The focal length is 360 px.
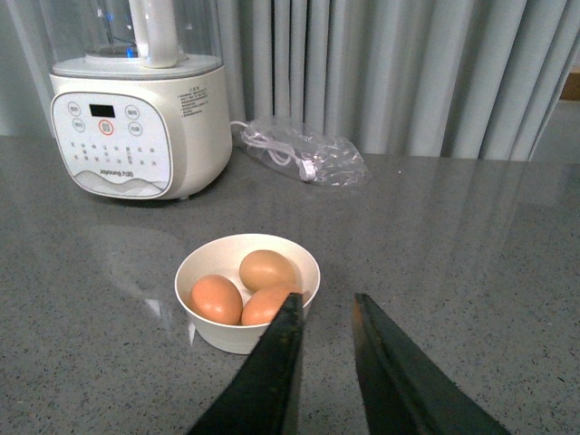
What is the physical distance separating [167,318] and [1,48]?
0.704m

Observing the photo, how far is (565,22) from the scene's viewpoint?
556mm

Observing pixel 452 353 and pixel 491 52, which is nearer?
pixel 452 353

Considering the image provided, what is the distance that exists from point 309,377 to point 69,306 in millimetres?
231

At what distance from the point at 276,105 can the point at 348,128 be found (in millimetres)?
148

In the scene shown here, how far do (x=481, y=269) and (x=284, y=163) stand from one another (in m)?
0.350

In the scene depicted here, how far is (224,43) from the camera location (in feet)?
2.040

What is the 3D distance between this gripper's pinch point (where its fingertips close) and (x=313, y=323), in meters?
0.232

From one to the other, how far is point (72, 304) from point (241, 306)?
17.1 cm

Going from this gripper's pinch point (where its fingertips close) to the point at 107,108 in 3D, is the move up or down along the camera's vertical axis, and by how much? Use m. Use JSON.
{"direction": "up", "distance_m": 0.154}

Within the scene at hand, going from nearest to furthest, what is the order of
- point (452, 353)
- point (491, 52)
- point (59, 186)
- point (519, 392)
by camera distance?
point (519, 392) → point (452, 353) → point (59, 186) → point (491, 52)

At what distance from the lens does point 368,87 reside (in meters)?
0.670

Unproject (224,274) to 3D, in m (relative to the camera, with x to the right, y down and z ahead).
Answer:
(-0.064, 0.051, 0.349)

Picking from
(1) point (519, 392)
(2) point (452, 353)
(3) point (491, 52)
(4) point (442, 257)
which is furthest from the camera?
(3) point (491, 52)

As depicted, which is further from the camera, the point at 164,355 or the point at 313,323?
the point at 313,323

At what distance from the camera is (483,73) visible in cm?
62.2

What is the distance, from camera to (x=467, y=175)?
620 mm

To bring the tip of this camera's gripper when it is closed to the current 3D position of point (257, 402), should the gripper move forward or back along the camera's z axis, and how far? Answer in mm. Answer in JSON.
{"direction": "back", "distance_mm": 39}

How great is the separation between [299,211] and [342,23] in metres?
0.333

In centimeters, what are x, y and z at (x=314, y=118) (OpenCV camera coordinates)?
(4.4, -19.8, 68.7)

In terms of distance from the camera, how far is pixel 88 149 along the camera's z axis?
44.4 centimetres

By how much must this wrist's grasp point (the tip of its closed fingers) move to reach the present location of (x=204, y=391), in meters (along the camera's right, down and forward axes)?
(-0.071, 0.101, 0.162)

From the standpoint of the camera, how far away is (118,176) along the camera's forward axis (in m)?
0.456

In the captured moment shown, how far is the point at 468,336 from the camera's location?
310 mm

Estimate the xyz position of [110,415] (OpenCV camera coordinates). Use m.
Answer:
(-0.124, 0.133, 0.245)

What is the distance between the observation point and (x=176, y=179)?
0.460m

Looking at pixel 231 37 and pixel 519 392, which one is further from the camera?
pixel 231 37
